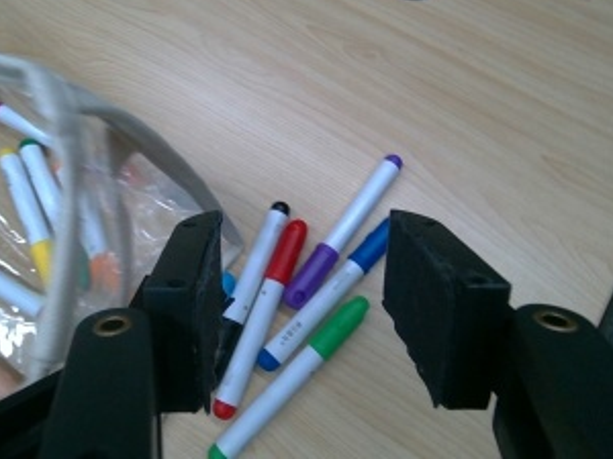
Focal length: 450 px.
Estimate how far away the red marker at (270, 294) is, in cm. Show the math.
Physical size ~ 13.3 cm
Opposite edges: (220, 416), (300, 222)
Size in the image = sqrt((300 - 220)**2 + (416 - 222)**2) = 210 px
Distance = focal length * physical size / size in the image = 450 * 13.3 / 210 = 28.5 cm
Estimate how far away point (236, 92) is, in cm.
36.4
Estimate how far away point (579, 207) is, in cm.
32.0
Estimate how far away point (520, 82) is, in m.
0.362
